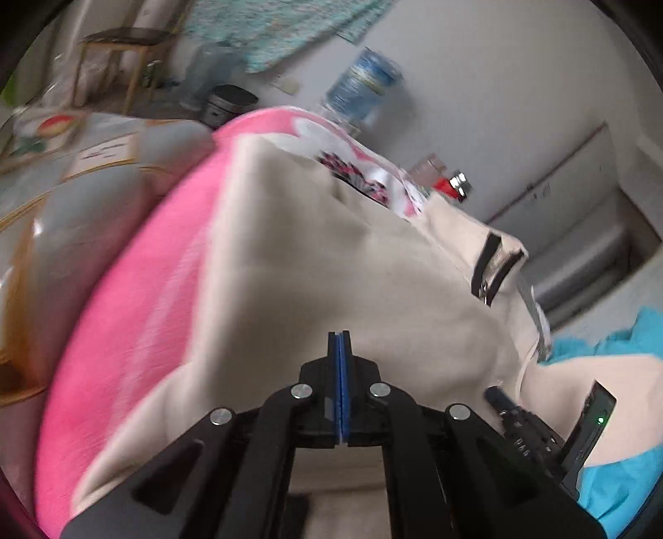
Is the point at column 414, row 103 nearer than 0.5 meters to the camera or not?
no

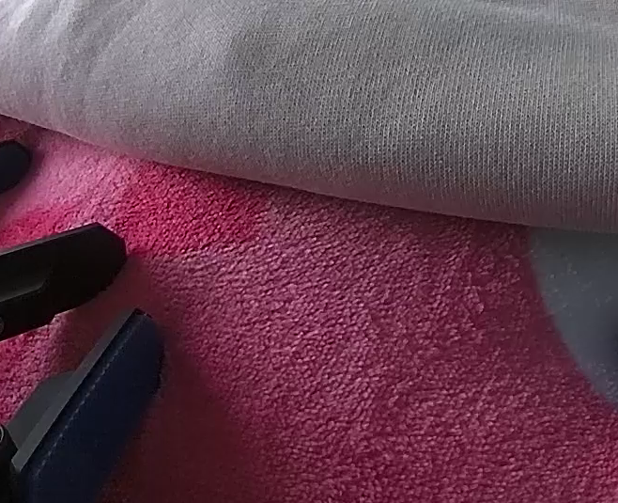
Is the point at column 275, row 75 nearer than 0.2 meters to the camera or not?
yes

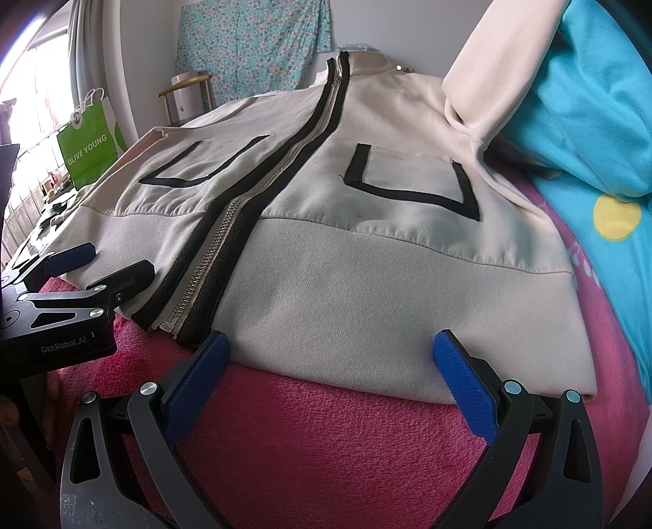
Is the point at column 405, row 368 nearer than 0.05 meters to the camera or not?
no

